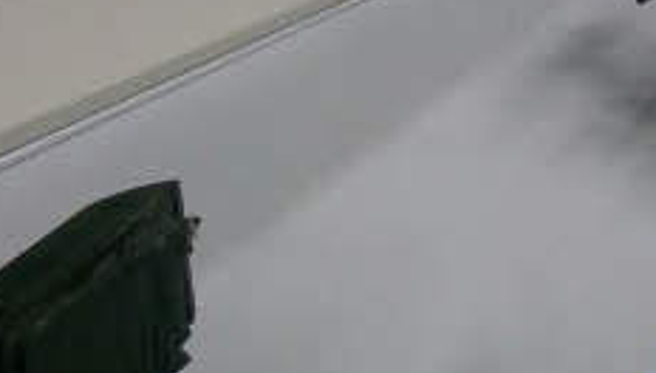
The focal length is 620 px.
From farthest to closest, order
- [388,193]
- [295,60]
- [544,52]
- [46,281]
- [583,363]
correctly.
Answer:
[544,52] → [295,60] → [388,193] → [583,363] → [46,281]

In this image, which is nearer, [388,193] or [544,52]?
[388,193]

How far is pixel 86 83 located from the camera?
247 millimetres

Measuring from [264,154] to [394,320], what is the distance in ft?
0.29

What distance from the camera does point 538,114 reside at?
299 millimetres

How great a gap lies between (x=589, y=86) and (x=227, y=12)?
0.640 ft

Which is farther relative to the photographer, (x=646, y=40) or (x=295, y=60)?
(x=646, y=40)

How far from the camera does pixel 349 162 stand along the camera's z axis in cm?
25.3

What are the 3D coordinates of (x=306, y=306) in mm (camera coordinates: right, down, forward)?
(-6, 39, 201)

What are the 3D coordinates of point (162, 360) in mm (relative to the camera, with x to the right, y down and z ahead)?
(-21, 23, 85)

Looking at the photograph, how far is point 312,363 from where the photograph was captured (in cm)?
18.7

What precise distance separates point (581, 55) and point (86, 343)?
0.34 meters

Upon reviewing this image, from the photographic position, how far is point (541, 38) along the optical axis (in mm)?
356

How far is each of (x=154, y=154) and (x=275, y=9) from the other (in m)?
0.10

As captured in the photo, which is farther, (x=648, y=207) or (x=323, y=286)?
(x=648, y=207)

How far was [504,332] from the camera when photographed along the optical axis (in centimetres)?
20.2

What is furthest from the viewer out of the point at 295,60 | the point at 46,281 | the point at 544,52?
the point at 544,52

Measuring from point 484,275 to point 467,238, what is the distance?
0.02 m

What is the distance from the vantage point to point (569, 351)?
19.9 cm

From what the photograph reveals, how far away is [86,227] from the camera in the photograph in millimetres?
80

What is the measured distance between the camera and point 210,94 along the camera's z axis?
0.896 ft

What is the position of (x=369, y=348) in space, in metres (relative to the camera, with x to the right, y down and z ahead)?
(0.013, 0.051, 0.192)

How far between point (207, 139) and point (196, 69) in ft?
0.14
